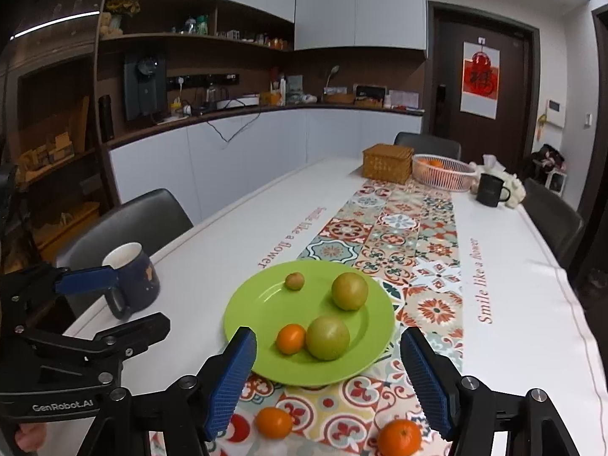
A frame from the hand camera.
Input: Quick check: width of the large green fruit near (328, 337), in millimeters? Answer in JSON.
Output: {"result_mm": 47}
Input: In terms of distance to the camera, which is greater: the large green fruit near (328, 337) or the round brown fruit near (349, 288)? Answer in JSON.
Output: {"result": "round brown fruit"}
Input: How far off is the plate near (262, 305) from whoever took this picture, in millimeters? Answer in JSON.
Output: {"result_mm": 349}
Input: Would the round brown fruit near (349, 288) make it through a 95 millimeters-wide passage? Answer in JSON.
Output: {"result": true}
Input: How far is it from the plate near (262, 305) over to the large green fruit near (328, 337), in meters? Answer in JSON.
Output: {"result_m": 0.125}
